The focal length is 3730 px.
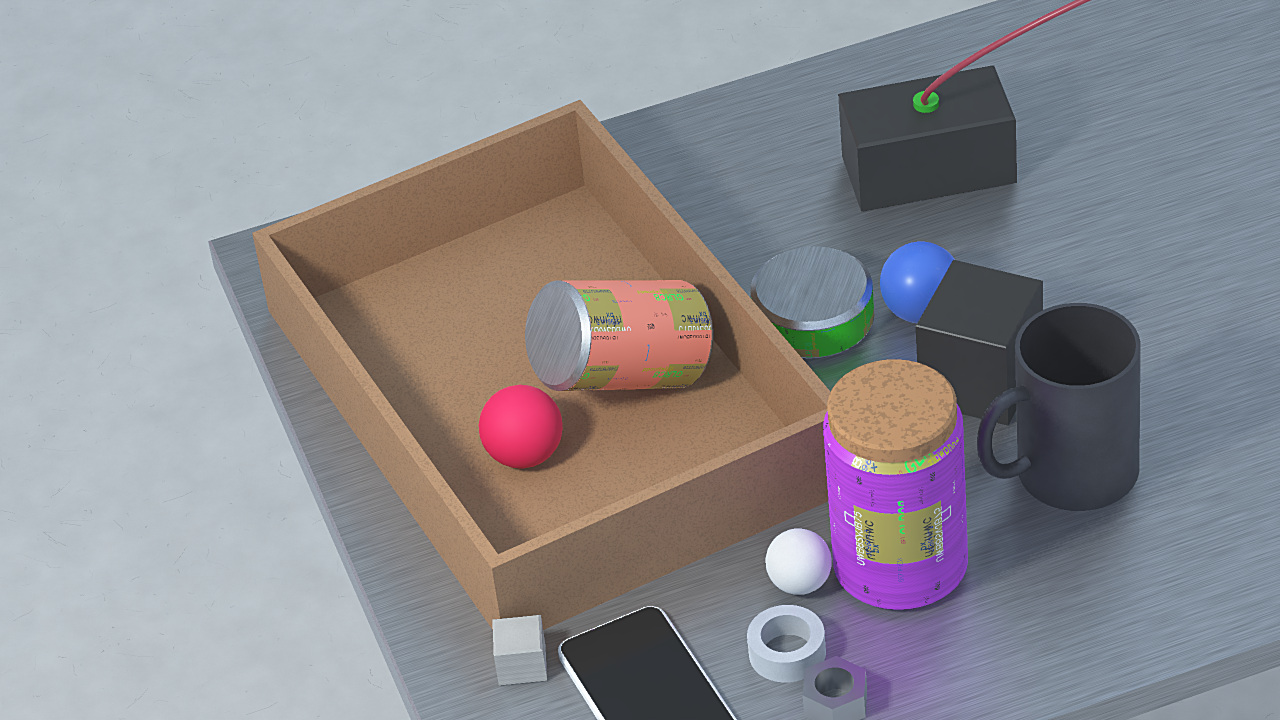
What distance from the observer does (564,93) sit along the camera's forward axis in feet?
12.396

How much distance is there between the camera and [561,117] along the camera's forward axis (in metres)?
2.675

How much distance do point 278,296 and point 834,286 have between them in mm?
390

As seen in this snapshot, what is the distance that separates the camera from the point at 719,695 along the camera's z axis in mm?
2354

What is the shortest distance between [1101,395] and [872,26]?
147.9cm

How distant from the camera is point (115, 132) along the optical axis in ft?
12.452

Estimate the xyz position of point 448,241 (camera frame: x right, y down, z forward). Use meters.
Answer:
(-0.138, -0.086, 2.694)

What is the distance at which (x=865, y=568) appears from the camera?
2.378 metres

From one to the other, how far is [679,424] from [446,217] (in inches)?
10.31

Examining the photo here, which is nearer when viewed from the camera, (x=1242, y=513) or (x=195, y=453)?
(x=1242, y=513)

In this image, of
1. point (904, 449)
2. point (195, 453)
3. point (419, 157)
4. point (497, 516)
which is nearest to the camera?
point (904, 449)

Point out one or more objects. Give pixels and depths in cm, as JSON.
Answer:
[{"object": "ball", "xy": [913, 278], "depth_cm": 255.5}]

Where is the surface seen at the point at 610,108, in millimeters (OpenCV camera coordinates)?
(-30, -253, 3755)

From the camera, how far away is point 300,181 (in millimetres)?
3715

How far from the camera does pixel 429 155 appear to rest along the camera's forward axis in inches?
146.72

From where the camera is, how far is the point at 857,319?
8.416ft

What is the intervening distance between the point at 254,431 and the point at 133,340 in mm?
185

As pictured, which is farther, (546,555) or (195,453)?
(195,453)
